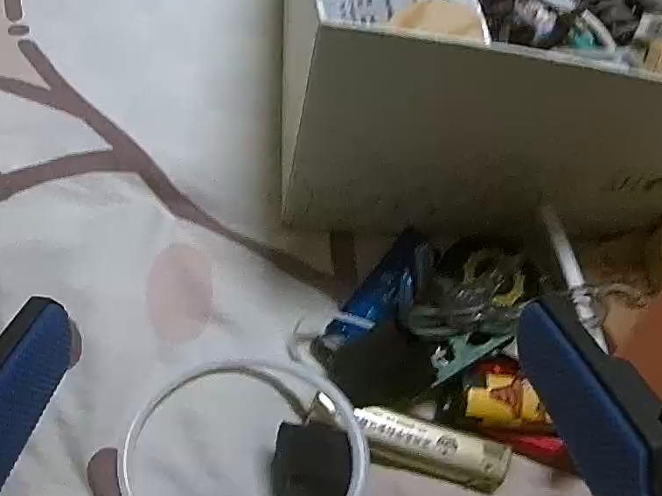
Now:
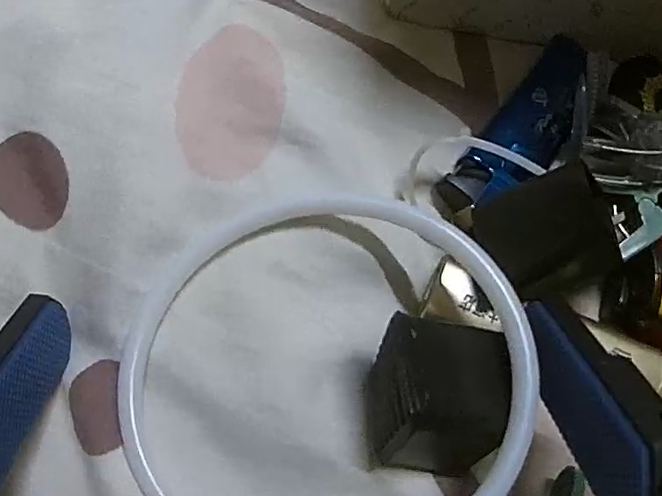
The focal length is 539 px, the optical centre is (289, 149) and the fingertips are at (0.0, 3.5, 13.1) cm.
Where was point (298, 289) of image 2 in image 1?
[227, 408]
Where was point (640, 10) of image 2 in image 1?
[470, 206]
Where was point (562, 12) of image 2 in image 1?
[409, 213]
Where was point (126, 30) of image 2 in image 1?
[108, 247]
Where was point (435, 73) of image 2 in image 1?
[314, 267]
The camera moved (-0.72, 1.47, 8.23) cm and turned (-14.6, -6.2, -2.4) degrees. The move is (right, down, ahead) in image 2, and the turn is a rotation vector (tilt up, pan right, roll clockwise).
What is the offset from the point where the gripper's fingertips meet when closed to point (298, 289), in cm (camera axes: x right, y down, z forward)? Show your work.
Same point in image 1: (227, 408)
Lens distortion: too large to triangulate
Depth by eye ≈ 11.0 cm
Right of the camera = (x - centre x) × depth / focal length = (298 - 289) × 11.0 / 539 = 0.2 cm
Down from the camera = (y - centre y) × depth / focal length = (289 - 149) × 11.0 / 539 = 2.9 cm
From the fingertips = (right, down, depth) - fingertips = (0.2, 2.9, 11.0) - (0.0, 3.5, 13.1) = (0.2, -0.6, -2.1) cm
Between the fingers? maybe
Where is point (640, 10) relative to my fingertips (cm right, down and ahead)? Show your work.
Same point in image 1: (470, 206)
Lens distortion: too large to triangulate
Depth by eye ≈ 14.2 cm
Right of the camera ≈ 11.3 cm
Down from the camera ≈ -4.4 cm
From the fingertips = (right, down, depth) - fingertips = (11.3, -4.4, 14.2) - (0.0, 3.5, 13.1) = (11.3, -7.9, 1.1) cm
Between the fingers? no
